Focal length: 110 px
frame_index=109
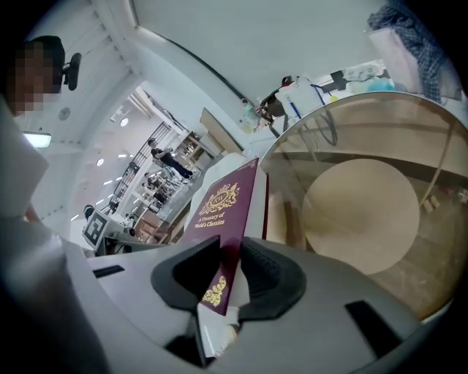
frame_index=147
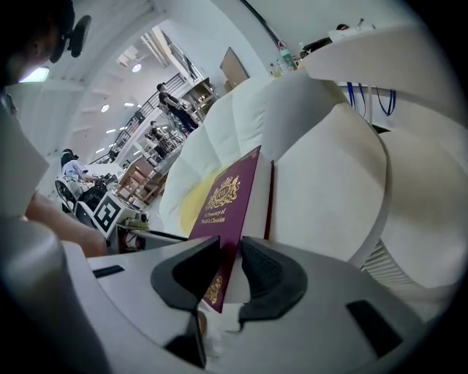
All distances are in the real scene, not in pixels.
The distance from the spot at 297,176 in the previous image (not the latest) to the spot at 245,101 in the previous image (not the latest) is 1.03 metres.
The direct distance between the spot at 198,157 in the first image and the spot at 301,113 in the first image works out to 2.53 metres.
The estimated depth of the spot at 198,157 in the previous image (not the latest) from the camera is 2.69 metres.
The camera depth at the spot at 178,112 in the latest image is 2.13 metres.
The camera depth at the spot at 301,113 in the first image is 0.51 metres.
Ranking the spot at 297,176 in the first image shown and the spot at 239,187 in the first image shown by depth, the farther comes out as the spot at 297,176 in the first image shown.
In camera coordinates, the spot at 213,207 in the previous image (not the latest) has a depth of 0.15 metres.
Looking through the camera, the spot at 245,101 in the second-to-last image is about 1.00 metres away.
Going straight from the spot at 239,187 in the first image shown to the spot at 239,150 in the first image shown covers 1.56 metres.
